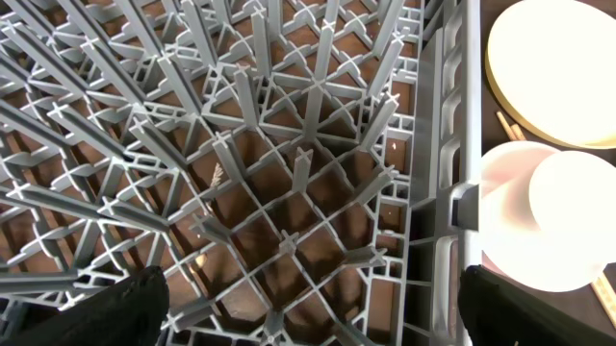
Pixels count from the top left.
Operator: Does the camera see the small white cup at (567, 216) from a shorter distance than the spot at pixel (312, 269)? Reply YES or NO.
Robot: YES.
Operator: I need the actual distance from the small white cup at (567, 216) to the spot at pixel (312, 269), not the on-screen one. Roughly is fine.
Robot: 185 mm or so.
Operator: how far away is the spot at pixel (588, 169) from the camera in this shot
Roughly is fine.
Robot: 210 mm from the camera.
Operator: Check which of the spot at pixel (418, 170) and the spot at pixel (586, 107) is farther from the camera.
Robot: The spot at pixel (586, 107) sits farther back.
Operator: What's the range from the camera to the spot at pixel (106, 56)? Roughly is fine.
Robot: I'd say 226 mm.
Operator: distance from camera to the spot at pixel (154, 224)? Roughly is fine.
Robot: Depth: 236 mm.
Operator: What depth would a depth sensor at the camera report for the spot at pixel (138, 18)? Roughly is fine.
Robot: Its depth is about 257 mm.
